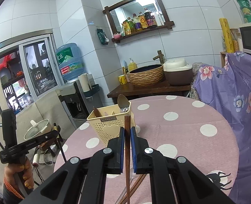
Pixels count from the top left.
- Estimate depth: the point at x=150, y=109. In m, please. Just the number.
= 0.575
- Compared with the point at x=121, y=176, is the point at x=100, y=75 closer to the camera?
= No.
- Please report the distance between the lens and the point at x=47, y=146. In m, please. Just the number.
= 0.503
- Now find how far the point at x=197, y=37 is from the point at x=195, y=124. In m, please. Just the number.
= 1.045
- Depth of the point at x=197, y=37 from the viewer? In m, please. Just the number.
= 0.804
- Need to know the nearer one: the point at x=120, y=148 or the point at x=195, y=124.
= point at x=120, y=148
